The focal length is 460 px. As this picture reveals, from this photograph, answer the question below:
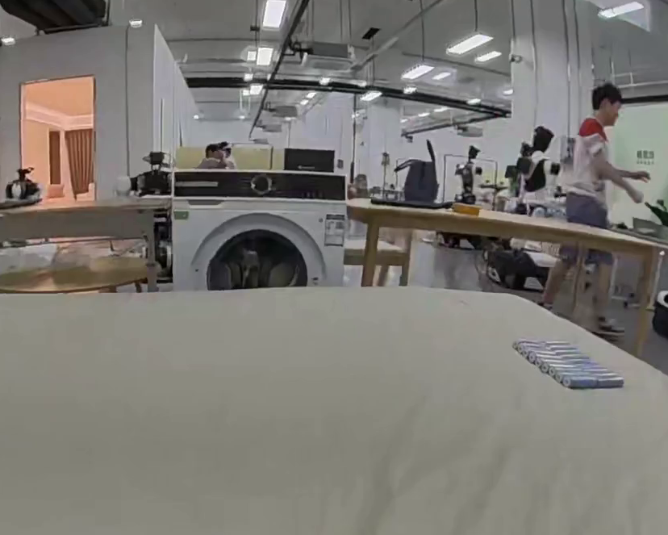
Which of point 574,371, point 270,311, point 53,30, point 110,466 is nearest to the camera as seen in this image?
point 110,466

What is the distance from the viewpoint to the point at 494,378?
2.072 feet

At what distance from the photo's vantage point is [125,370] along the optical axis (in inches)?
21.20

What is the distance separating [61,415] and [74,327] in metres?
0.310

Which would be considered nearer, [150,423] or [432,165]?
[150,423]

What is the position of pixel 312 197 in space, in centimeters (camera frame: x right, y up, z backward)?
(-6.6, 23.5, -153.8)

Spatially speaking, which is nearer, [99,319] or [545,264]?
[99,319]

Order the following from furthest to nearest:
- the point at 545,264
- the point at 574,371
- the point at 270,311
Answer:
the point at 545,264 → the point at 270,311 → the point at 574,371

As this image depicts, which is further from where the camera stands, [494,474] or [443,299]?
[443,299]

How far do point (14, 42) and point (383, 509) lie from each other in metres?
7.040

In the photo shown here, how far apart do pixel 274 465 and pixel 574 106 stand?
6770 mm

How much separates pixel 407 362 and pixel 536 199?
13.243 ft

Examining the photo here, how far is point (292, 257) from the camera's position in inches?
62.19

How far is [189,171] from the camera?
4.687 ft

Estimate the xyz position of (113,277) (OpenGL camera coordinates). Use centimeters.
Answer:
(-87.0, -2.0, -168.1)

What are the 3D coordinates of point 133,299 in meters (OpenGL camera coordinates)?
(-0.404, -0.059, -0.868)

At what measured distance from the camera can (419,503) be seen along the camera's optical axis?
1.160 feet

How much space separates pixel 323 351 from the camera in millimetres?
678

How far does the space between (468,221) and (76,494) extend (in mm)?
1596

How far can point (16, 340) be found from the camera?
596mm

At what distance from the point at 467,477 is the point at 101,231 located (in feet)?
5.015

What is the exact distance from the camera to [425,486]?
14.87 inches

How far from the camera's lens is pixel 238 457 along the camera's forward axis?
39.0cm
